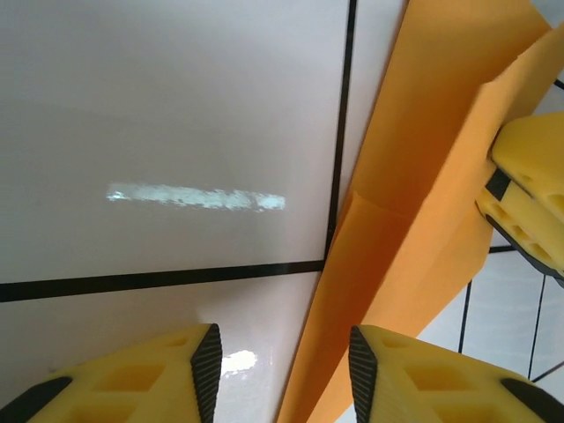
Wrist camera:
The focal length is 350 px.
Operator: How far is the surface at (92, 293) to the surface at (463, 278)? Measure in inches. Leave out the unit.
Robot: 6.4
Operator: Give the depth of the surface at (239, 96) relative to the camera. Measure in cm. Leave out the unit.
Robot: 9.6
